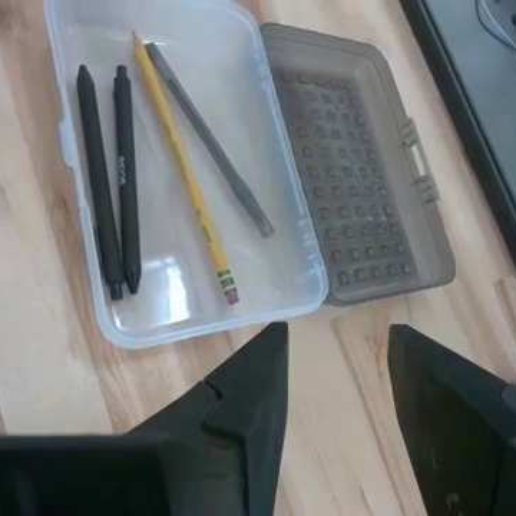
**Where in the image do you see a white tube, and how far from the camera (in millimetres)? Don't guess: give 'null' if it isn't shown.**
null

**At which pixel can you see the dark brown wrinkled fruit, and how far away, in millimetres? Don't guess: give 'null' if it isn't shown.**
null

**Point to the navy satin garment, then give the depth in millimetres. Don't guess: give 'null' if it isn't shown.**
null

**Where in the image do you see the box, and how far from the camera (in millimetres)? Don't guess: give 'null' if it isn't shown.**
(188,187), 292 millimeters

